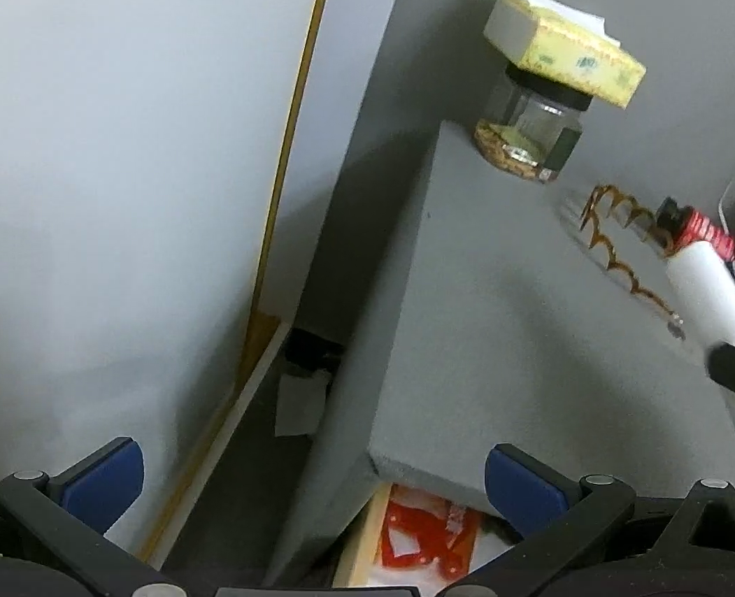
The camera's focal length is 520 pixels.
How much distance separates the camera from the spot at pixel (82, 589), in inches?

Somewhere near 2.2 in.

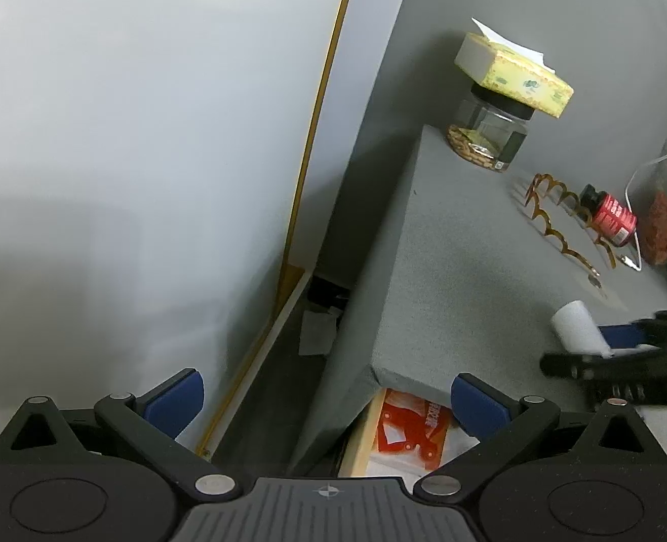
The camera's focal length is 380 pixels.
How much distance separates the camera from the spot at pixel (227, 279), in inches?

Somewhere near 13.1 in.

